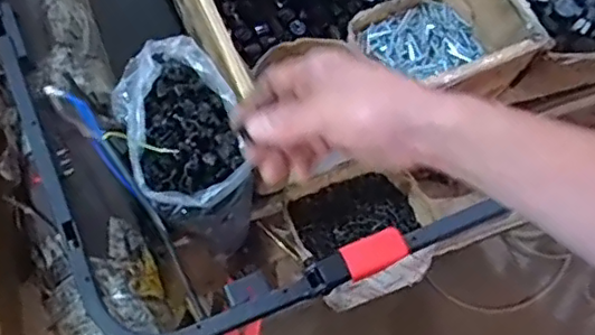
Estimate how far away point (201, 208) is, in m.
0.70
